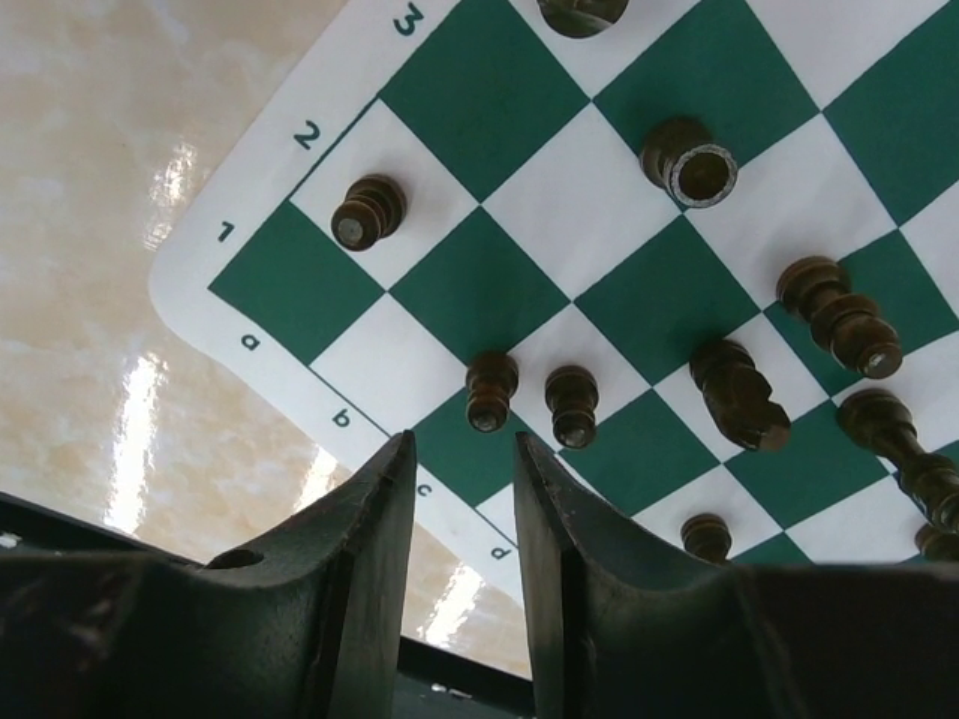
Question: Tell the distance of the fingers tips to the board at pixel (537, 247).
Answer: About 0.056 m.

